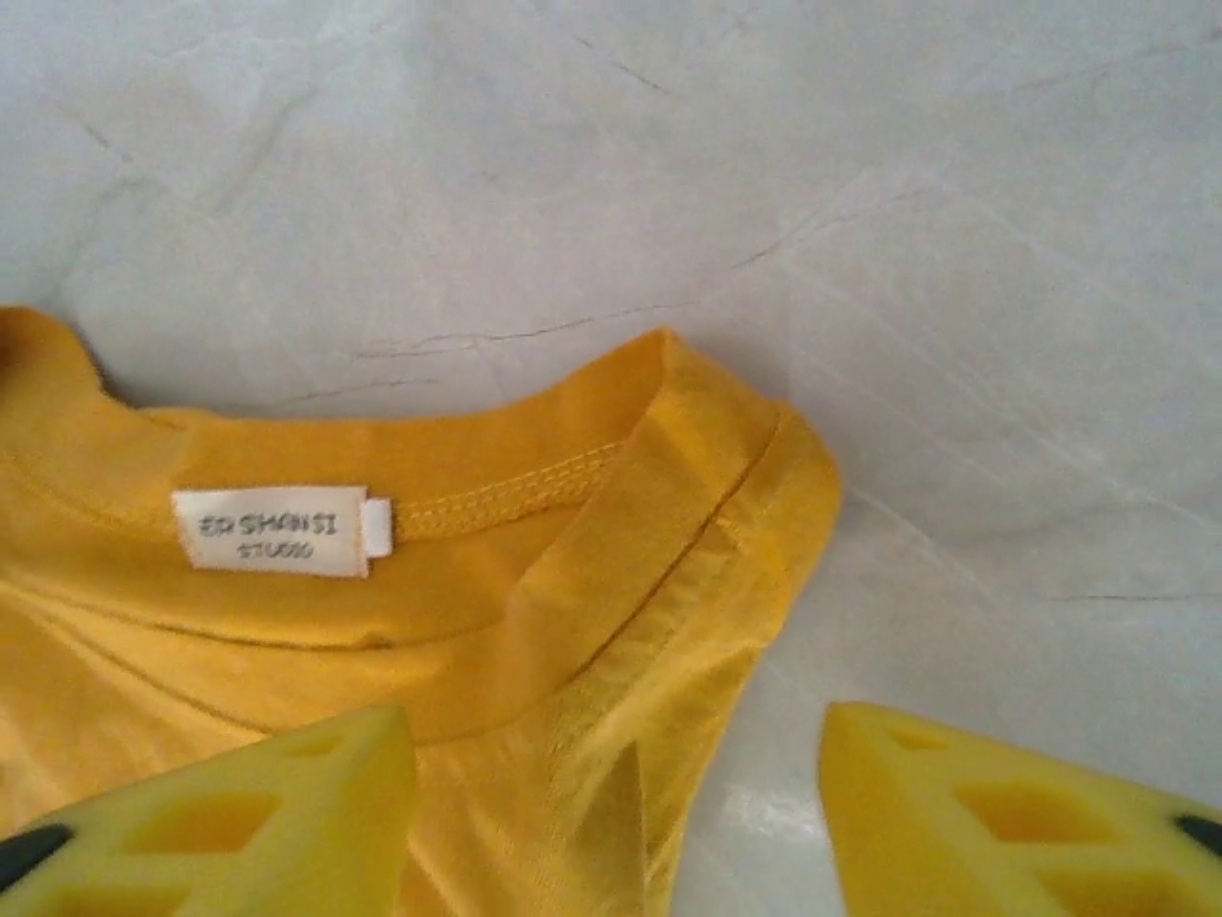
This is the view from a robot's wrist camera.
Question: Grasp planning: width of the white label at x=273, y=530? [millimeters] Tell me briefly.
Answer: The white label at x=273, y=530 is approximately 17 mm in width.

